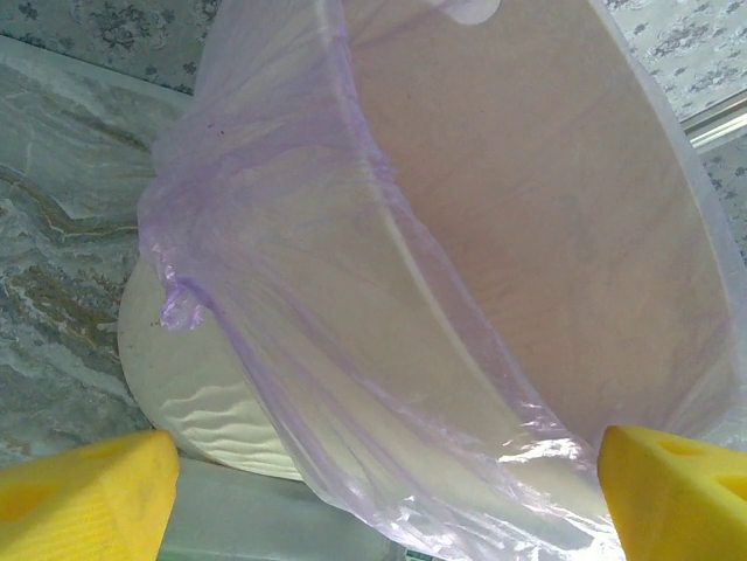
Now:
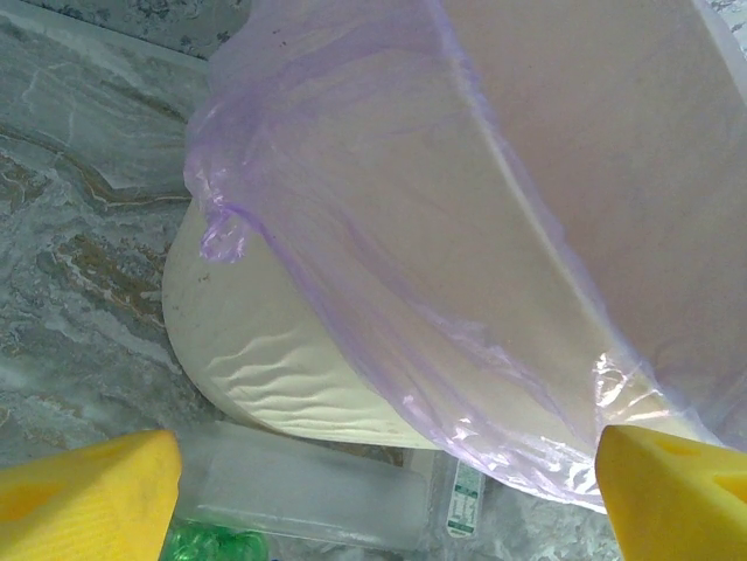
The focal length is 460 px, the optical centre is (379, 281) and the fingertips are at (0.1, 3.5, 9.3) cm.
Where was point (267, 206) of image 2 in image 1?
[217, 283]
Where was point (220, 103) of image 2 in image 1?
[167, 185]
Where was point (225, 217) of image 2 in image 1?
[180, 291]
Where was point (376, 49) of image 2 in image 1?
[302, 145]
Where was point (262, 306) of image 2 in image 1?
[210, 356]
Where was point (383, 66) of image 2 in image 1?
[309, 159]
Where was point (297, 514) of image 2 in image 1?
[252, 550]
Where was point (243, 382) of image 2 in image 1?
[196, 425]
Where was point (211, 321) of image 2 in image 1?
[163, 365]
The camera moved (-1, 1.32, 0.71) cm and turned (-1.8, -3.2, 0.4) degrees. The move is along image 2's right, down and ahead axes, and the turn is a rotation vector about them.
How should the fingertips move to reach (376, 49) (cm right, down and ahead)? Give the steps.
Match in image 1: (302, 145)
Lens distortion: small
Without the rotation = (302, 145) rotated by (1.8, 3.2, -0.4) degrees = (327, 131)
Disparity in y = 131 − 49 = 82 px
Pixels from centre = 131 − 281 = -150 px
Depth = (focal length × move down − pixels from centre × move ahead) ÷ disparity = (460 × 1.32 − (-150) × 0.71) ÷ 82 = (607.2 − (-106.5)) ÷ 82 = 713.7 ÷ 82 = 8.7 cm
Right of the camera = (x − centre x) × depth ÷ focal length = (376 − 379) × 8.7 ÷ 460 = -0.1 cm
Down from the camera = (y − centre y) × depth ÷ focal length = (49 − 281) × 8.7 ÷ 460 = -4.4 cm
Offset = (right, down, depth) − fingertips = (-0.1, -4.4, 8.7) − (0.1, 3.5, 9.3) = (-0.2, -7.9, -0.6) cm
Is that point where the fingertips would close? no
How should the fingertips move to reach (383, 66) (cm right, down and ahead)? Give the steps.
Match in image 1: (309, 159)
Lens distortion: small
Without the rotation = (309, 159) rotated by (1.8, 3.2, -0.4) degrees = (334, 145)
Disparity in y = 145 − 66 = 79 px
Pixels from centre = 145 − 281 = -136 px
Depth = (focal length × move down − pixels from centre × move ahead) ÷ disparity = (460 × 1.32 − (-136) × 0.71) ÷ 79 = (607.2 − (-96.56)) ÷ 79 = 703.76 ÷ 79 = 8.9 cm
Right of the camera = (x − centre x) × depth ÷ focal length = (383 − 379) × 8.9 ÷ 460 = 0.1 cm
Down from the camera = (y − centre y) × depth ÷ focal length = (66 − 281) × 8.9 ÷ 460 = -4.2 cm
Offset = (right, down, depth) − fingertips = (0.1, -4.2, 8.9) − (0.1, 3.5, 9.3) = (0.0, -7.7, -0.4) cm
Is that point where the fingertips would close? no
